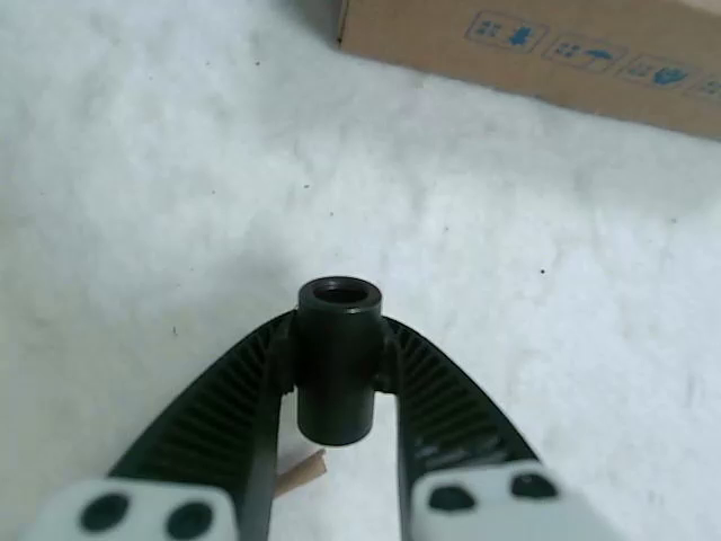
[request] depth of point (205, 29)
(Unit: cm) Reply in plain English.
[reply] Around 14.8 centimeters.
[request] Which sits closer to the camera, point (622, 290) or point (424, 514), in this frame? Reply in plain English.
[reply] Point (424, 514) is in front.
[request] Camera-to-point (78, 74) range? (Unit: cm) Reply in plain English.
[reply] 14.1 centimeters, roughly.
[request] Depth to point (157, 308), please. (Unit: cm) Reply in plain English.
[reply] Approximately 13.5 centimeters.
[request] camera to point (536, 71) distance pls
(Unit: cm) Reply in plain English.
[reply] I'd estimate 14.6 centimeters.
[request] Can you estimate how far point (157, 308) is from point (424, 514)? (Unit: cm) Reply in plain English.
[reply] Looks like 9.3 centimeters.
